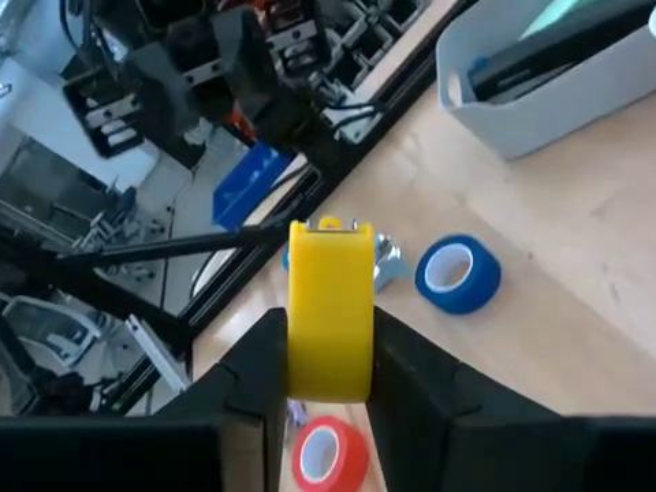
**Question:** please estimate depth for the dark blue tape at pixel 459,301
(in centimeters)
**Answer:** 33.0 cm.

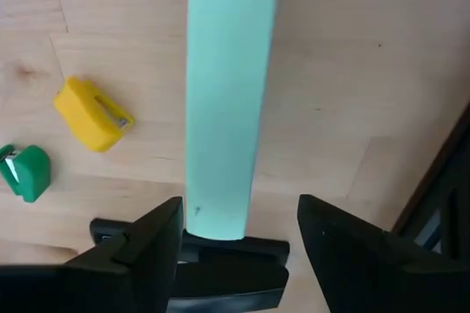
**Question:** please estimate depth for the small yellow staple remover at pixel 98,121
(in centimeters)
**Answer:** 14.3 cm.

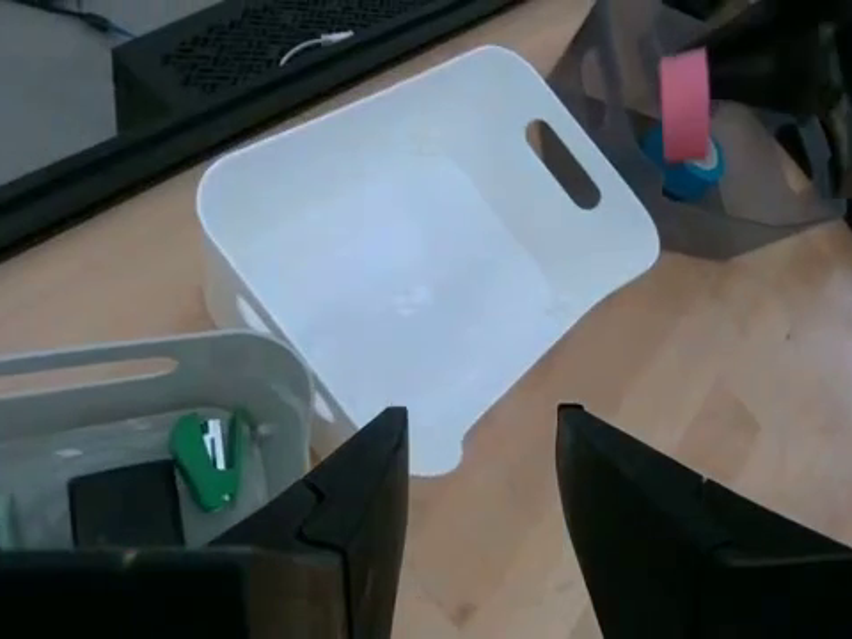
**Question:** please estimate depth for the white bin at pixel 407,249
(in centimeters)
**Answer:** 32.1 cm.

